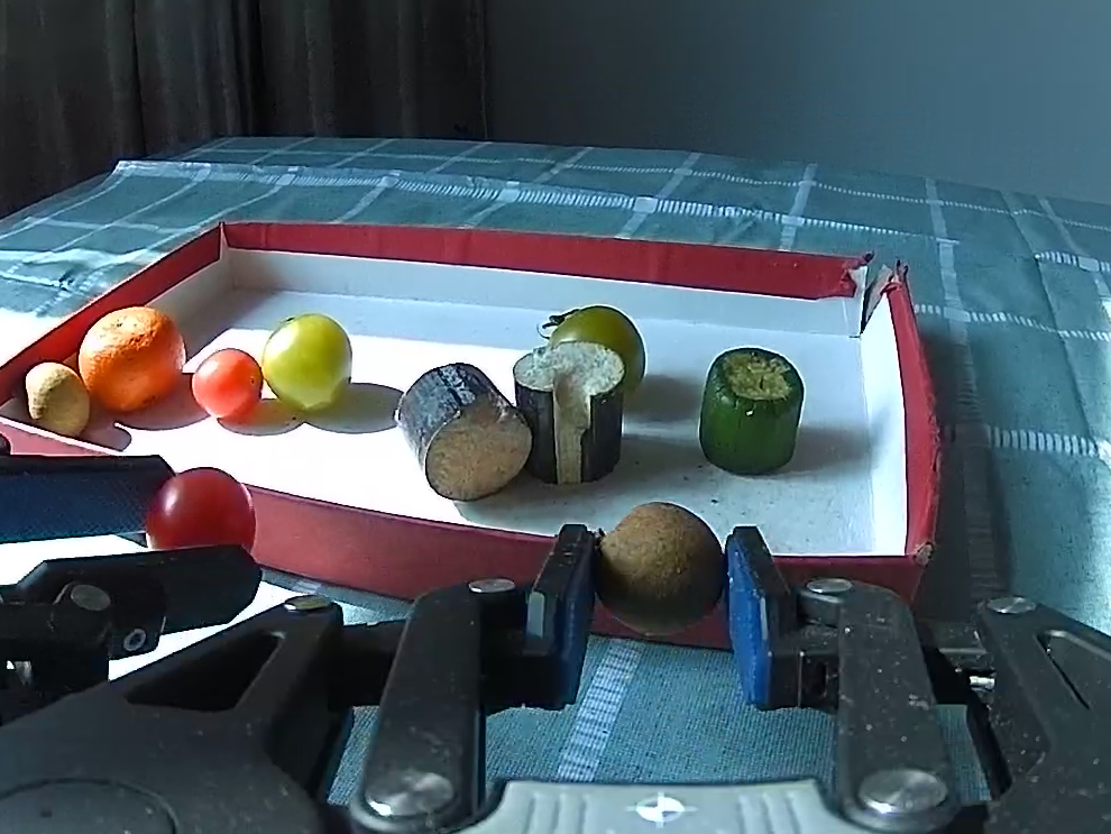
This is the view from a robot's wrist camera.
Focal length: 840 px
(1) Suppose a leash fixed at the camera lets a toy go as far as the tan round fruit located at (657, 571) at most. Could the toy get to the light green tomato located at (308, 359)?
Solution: no
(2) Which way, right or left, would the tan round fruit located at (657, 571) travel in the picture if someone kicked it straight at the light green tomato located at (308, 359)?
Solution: left
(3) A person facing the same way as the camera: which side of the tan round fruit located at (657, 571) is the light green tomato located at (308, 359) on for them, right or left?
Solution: left
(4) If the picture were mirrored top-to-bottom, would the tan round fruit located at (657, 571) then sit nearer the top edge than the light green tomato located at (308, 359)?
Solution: yes
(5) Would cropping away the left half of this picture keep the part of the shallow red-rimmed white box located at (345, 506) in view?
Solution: no
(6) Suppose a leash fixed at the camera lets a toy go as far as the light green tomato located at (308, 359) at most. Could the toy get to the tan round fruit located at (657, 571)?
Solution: yes
